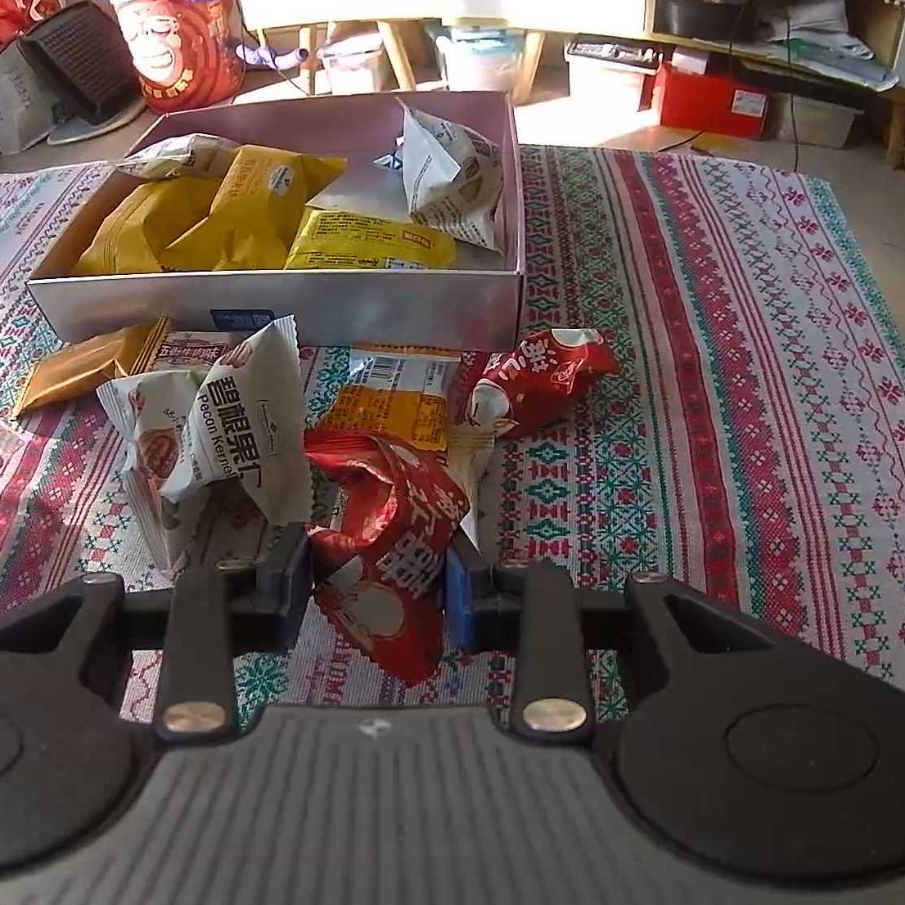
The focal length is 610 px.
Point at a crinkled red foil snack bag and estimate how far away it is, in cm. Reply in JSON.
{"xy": [391, 538], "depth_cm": 12.3}
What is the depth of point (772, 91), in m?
0.891
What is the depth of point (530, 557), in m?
0.208
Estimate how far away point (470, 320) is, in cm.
26.1
